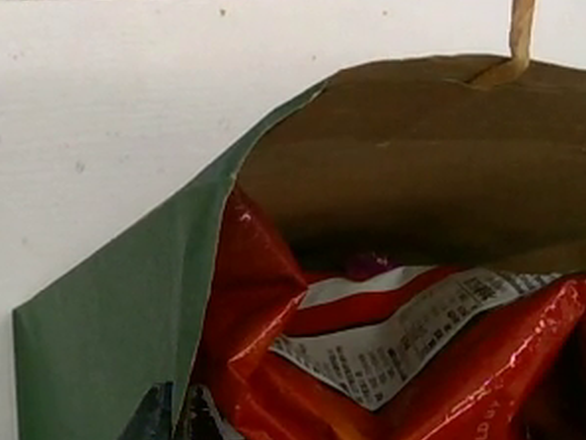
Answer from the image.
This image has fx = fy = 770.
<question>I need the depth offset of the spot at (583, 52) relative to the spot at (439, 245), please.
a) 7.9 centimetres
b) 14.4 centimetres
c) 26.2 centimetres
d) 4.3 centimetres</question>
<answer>c) 26.2 centimetres</answer>
